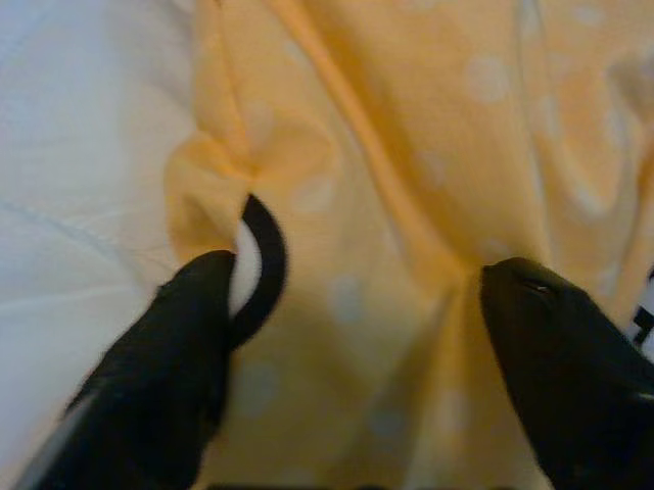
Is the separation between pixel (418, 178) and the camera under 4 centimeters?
No
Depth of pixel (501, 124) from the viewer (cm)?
It's roughly 8.9 centimeters from the lens.
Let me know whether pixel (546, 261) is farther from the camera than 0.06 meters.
Yes
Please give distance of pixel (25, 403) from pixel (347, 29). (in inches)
Somewhere around 4.5 inches.
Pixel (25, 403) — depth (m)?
0.097 meters from the camera.
